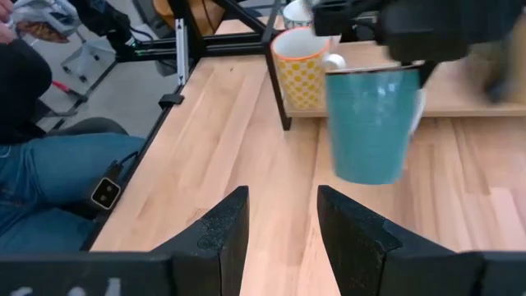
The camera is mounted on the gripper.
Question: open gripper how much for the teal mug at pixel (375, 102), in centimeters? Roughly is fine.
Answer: I'd say 9cm.

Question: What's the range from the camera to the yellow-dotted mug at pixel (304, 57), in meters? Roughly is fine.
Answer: Maybe 0.36m.

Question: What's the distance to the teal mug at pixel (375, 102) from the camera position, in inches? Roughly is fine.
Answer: 10in or so.

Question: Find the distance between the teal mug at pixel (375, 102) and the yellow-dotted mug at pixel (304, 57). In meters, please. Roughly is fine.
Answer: Around 0.14m.

